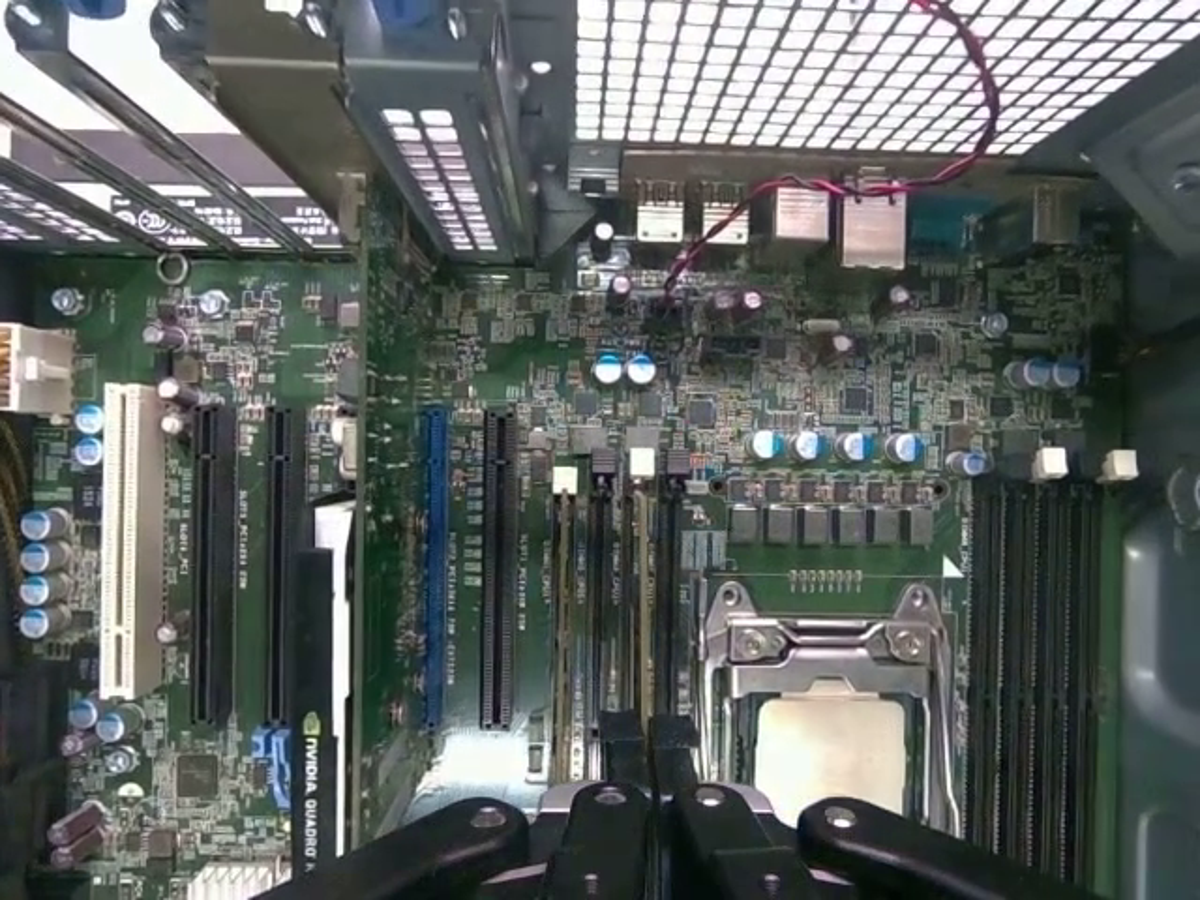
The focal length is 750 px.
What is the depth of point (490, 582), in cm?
21.3
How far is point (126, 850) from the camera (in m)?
0.21
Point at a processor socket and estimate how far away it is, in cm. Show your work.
Position in the image: (824, 732)
Edges: (698, 702), (951, 708)
Size in pixels = sqrt((951 - 698)^2 + (708 - 702)^2) = 253 px
Physical size ≈ 7.4 cm
Distance from the camera = focal length * physical size / size in pixels = 750 * 7.4 / 253 = 21.9 cm
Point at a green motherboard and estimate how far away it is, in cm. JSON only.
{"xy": [884, 375], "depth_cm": 22.0}
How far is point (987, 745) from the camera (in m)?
0.22
